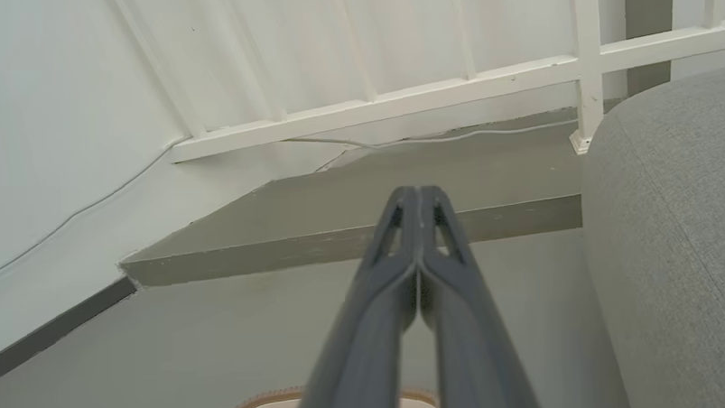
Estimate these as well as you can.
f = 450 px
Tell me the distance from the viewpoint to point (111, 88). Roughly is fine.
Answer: 86 cm
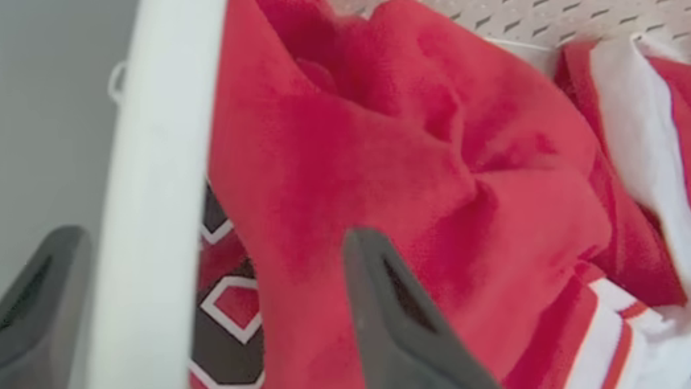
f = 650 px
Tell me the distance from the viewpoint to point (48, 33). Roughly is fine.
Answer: 20 cm
